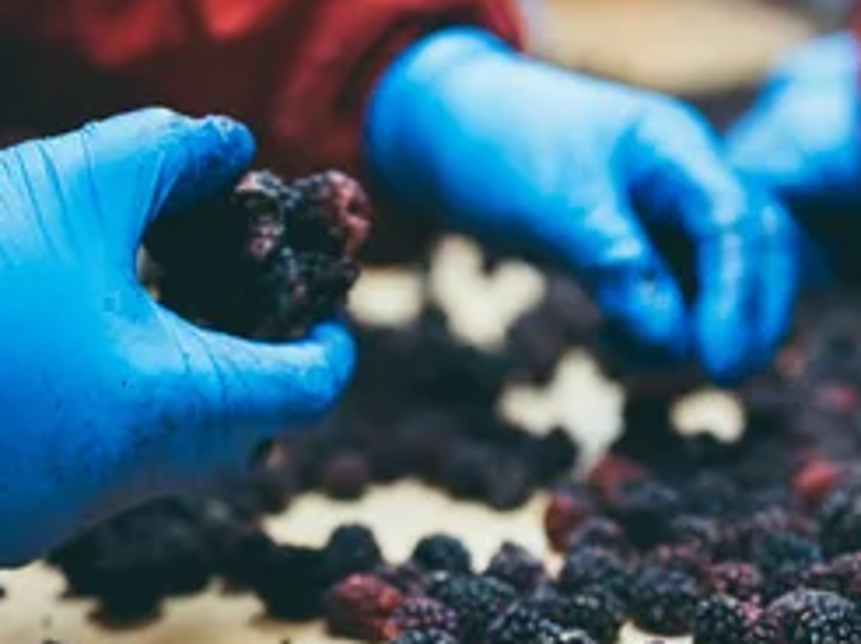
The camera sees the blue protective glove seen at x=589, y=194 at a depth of 80.1 cm.
